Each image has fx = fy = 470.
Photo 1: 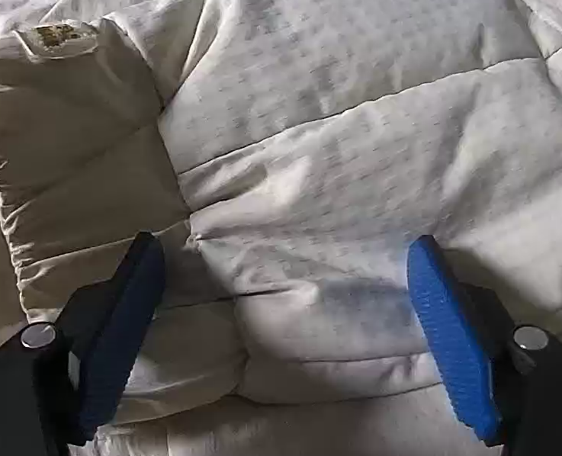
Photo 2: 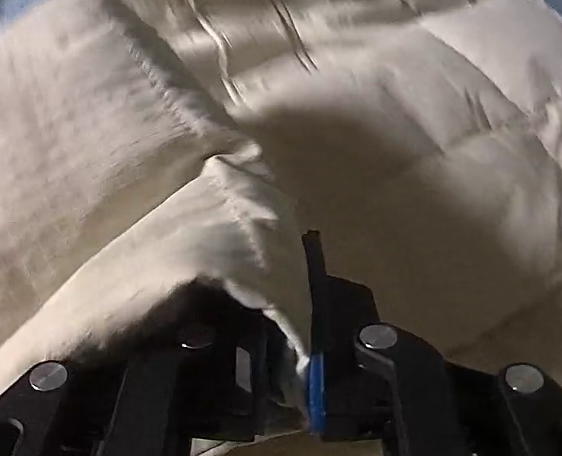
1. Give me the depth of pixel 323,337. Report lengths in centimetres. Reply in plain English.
From where the picture was taken, pixel 323,337 is about 8.6 cm away.
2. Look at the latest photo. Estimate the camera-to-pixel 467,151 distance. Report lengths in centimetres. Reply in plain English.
Pixel 467,151 is at a depth of 23.2 cm.
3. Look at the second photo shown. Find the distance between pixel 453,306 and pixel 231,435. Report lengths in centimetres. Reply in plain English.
Straight-line distance, pixel 453,306 to pixel 231,435: 13.8 cm.
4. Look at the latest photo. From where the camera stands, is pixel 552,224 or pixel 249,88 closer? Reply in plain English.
Looking at pixel 552,224 and pixel 249,88, what sits nearer the lens is pixel 552,224.
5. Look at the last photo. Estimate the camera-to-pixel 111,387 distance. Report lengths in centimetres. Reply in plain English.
Pixel 111,387 lies at roughly 7.6 cm from the camera.
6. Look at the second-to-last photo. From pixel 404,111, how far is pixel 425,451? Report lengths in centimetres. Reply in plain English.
From pixel 404,111 to pixel 425,451 it is 8.4 cm.
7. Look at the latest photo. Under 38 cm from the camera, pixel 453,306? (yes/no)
yes
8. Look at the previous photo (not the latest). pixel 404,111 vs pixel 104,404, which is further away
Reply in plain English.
Of pixel 404,111 and pixel 104,404, the one sitting further away is pixel 404,111.
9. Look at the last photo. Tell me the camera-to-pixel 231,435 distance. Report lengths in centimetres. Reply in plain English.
The camera sees pixel 231,435 at a depth of 7.4 cm.
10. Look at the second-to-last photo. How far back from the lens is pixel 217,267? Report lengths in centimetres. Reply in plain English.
Pixel 217,267 appears at a camera distance of 11.1 cm.
